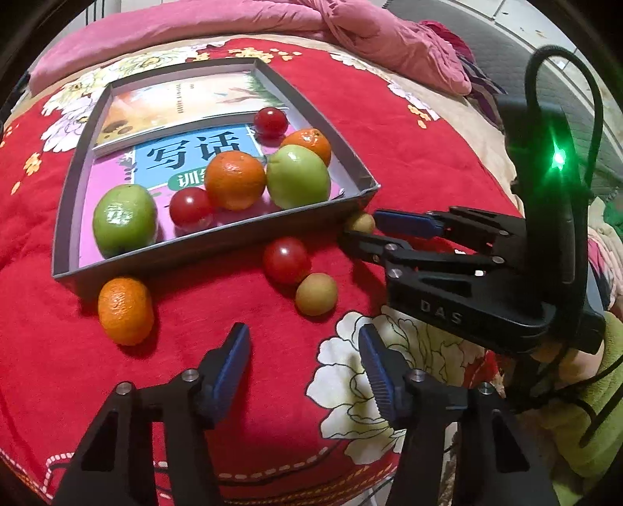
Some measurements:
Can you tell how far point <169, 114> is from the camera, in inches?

6.9 inches

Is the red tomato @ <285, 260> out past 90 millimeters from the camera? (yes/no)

yes

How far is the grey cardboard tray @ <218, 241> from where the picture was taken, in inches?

5.1 inches

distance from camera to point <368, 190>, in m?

0.158 meters

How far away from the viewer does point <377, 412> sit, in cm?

13.1 centimeters

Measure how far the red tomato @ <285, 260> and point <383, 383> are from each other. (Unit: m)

0.087 meters

